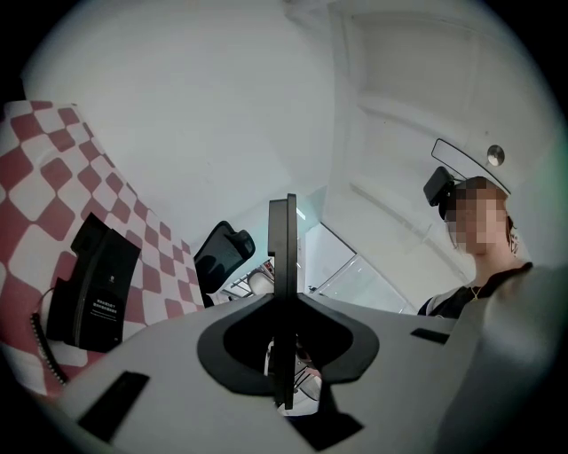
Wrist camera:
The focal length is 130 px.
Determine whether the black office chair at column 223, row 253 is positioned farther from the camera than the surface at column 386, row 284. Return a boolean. False
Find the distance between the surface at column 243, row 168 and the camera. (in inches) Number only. 42.9
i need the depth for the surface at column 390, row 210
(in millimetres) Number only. 1948
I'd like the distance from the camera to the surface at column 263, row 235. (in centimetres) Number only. 176.3
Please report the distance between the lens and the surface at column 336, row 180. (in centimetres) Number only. 214.4
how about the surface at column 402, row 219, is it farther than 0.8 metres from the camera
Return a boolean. True
